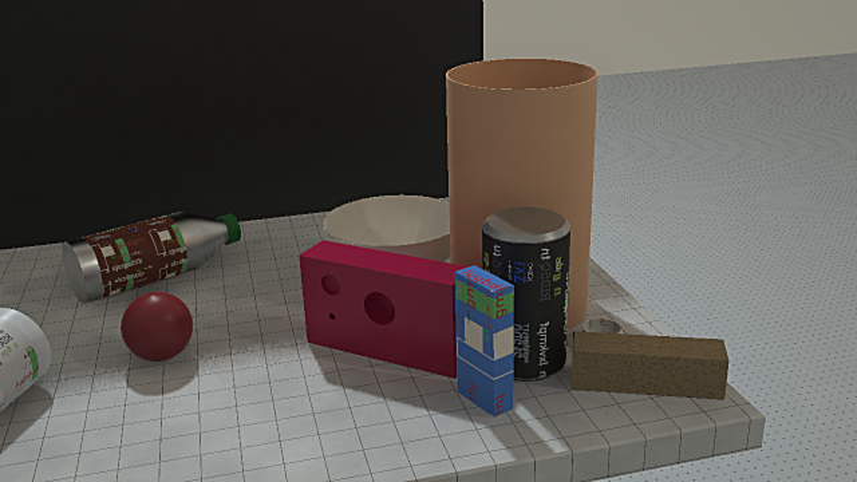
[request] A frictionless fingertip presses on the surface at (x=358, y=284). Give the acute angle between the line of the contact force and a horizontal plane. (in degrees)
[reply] 0°
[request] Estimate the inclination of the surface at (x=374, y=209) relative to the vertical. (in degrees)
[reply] 11°
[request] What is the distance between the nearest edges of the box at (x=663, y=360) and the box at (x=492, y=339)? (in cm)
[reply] 5.2 cm
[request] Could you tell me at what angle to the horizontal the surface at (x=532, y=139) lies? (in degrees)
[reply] 90°
